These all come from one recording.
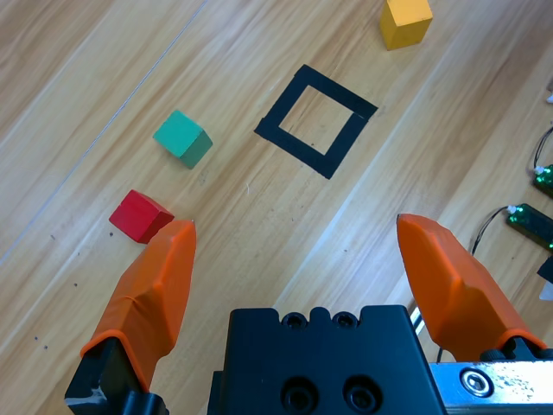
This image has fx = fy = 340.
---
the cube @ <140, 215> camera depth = 0.339 m
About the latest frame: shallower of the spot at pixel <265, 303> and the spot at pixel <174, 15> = The spot at pixel <265, 303>
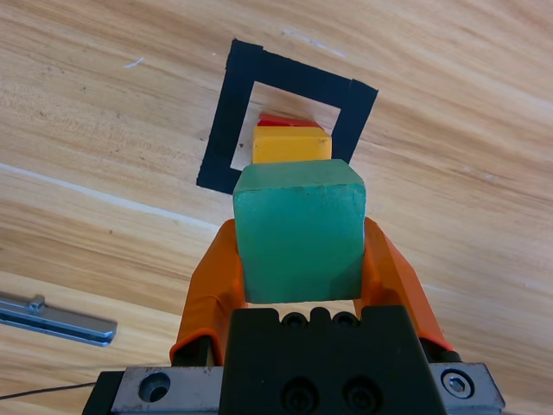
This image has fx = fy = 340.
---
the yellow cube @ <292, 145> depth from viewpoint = 0.162 m
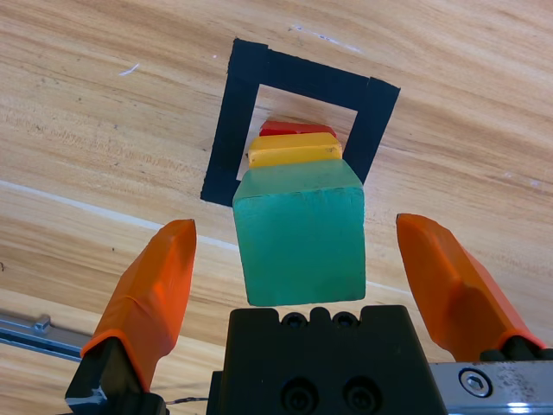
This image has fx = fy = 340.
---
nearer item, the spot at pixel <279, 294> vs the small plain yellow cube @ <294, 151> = The spot at pixel <279, 294>
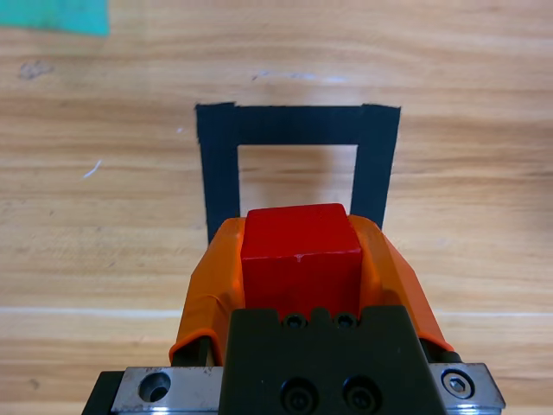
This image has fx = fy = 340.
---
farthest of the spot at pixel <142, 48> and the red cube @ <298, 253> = The spot at pixel <142, 48>
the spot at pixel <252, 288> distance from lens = 0.116 m
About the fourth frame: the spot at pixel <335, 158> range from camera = 0.180 m
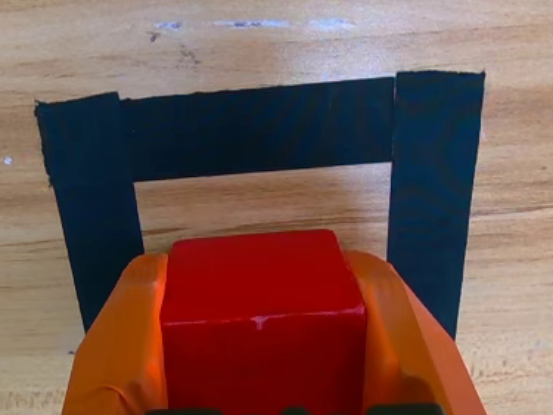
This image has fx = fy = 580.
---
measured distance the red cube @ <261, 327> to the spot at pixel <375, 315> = 0.022 m
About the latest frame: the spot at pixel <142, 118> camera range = 0.135 m
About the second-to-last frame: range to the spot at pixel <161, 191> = 0.188 m
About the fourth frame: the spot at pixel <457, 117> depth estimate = 0.171 m
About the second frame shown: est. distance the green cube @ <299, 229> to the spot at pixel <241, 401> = 0.060 m
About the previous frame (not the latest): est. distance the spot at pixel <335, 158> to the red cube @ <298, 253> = 0.083 m
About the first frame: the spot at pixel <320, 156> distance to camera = 0.380 m
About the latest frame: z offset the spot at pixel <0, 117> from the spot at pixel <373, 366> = 0.022 m
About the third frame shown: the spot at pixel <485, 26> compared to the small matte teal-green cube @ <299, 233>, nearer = The small matte teal-green cube @ <299, 233>
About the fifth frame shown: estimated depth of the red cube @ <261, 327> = 0.110 m
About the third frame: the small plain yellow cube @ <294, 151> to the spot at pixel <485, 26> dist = 0.142 m
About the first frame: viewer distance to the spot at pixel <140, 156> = 0.397 m
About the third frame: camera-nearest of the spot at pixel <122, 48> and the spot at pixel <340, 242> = The spot at pixel <340, 242>
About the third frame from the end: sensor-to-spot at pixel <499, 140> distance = 0.210 m
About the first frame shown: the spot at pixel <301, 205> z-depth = 0.372 m
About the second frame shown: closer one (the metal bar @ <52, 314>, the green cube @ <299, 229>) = The green cube
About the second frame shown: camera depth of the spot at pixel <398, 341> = 0.073 m
